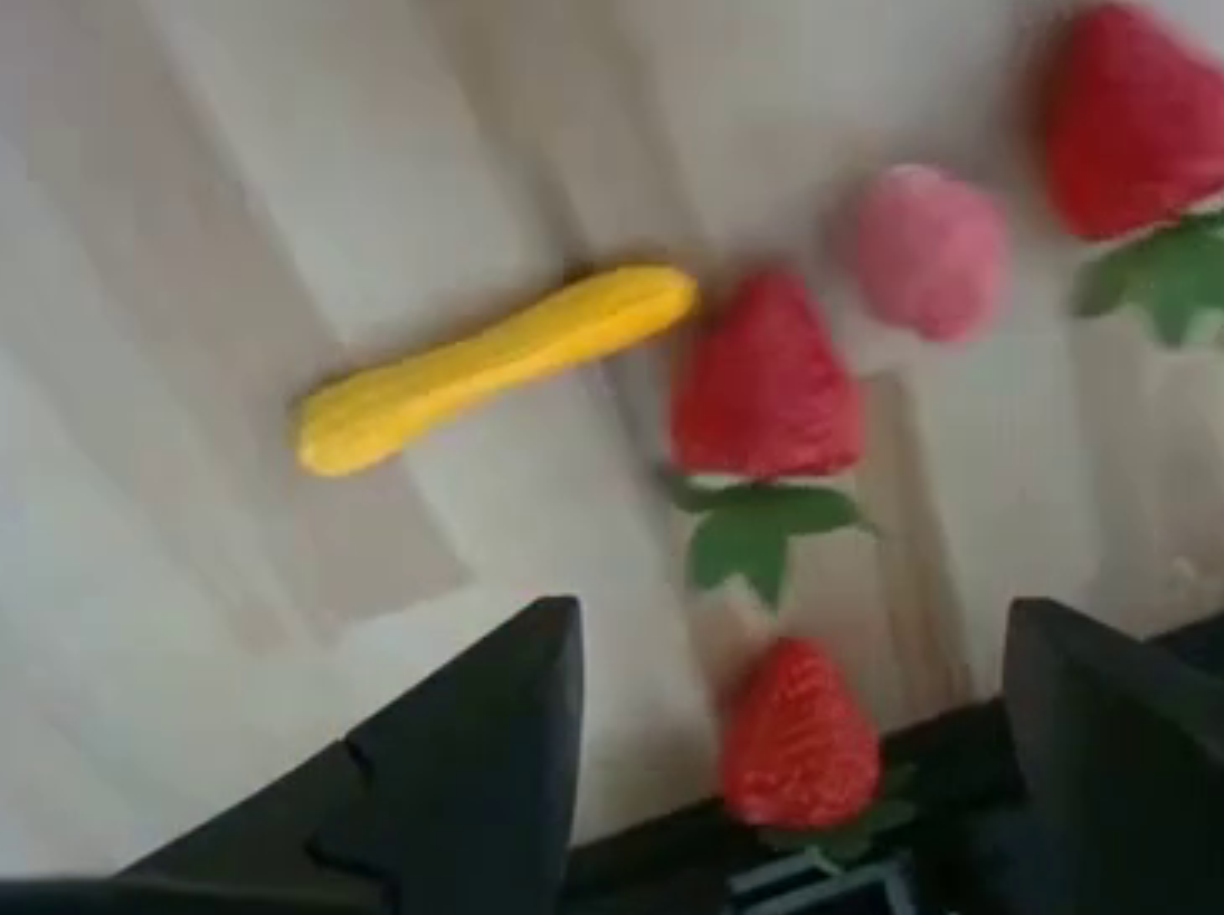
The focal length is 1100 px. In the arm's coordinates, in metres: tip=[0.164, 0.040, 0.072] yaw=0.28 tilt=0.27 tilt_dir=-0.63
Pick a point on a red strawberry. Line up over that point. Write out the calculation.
Red strawberry: pixel (766, 397)
Spot straight below the gripper: (709, 323)
Gap right in the picture ~ 0.007 m
Gap up in the picture ~ -0.008 m
Picture right, in the arm's axes = (cos(yaw), sin(yaw)) = (cos(0.28), sin(0.28)) = (0.961, 0.276)
Picture up, in the arm's axes = (-sin(yaw), cos(yaw)) = (-0.276, 0.961)
Move = gap right * picture right + gap up * picture up = 0.007 * (0.961, 0.276) + (-0.008) * (-0.276, 0.961) = (0.009, -0.006) m
New position = tip + move = (0.164, 0.040) + (0.009, -0.006) = (0.173, 0.034) m
Distance to move = sqrt(0.009**2 + (-0.006)**2) = 0.011 m
Lined up before moving (within 0.02 m)? 0.011 < 0.02, so yes
